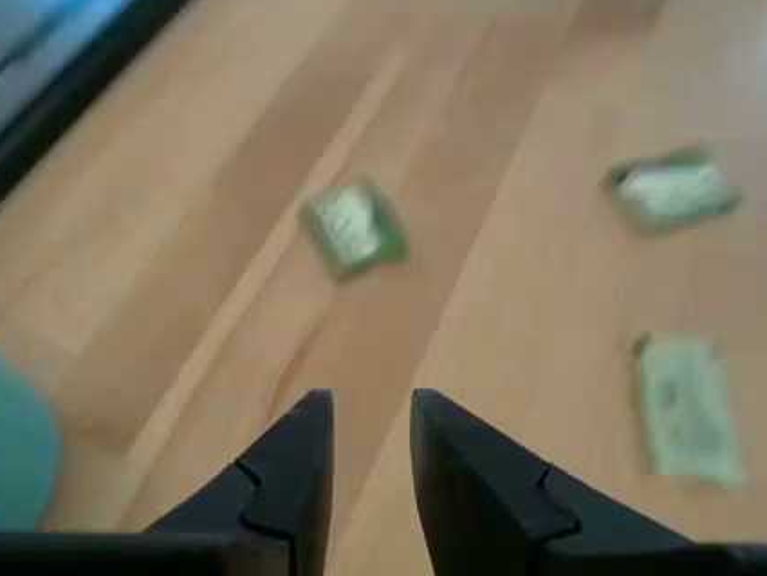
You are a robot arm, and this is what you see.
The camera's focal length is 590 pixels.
gripper aperture needed for the pale green packet seen at (688, 423)?
A. 6.3 centimetres B. 3.6 centimetres C. 11.2 centimetres
B
How long would the pale green packet seen at (688, 423) be if I held it up to a ruler?
A. 6.0 centimetres B. 10.2 centimetres
A
If I'm looking through this camera, how far away is the pale green packet seen at (688, 423)?
A. 16.0 centimetres B. 22.9 centimetres
B
